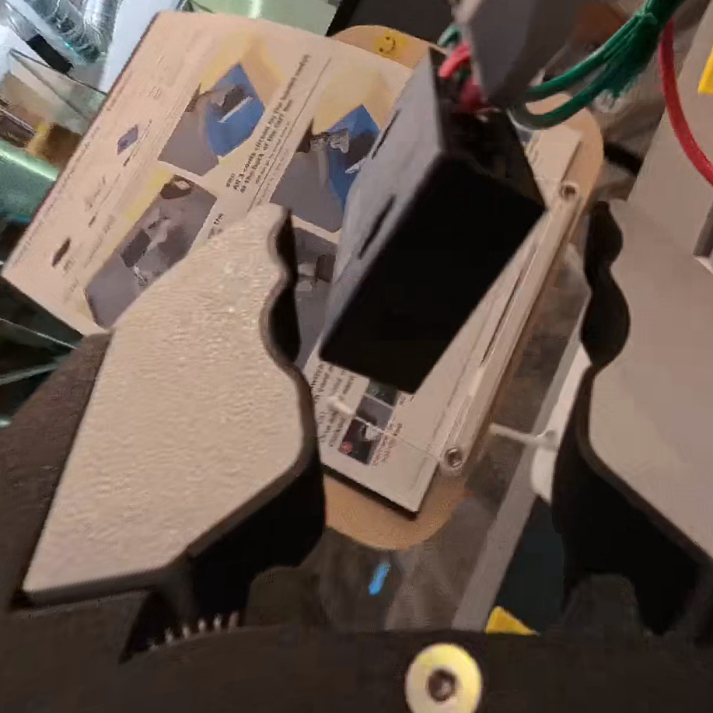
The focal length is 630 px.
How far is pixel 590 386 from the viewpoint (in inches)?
3.15

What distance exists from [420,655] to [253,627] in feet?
0.050

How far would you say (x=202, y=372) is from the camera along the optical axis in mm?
89

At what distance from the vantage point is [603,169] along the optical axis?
8.287 ft

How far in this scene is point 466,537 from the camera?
255.0 cm

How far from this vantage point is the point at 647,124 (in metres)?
2.283

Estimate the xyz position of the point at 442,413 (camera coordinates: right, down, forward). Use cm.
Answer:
(6.1, 3.3, 42.4)

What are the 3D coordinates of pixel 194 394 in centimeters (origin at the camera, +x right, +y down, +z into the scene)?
(-1.9, 0.4, 8.6)

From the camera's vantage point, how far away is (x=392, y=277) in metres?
0.124

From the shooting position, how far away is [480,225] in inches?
4.49

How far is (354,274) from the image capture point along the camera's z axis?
0.133m

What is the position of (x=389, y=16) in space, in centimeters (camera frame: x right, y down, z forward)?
(5.4, -53.5, 90.6)

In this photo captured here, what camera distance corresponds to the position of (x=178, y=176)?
0.502 metres
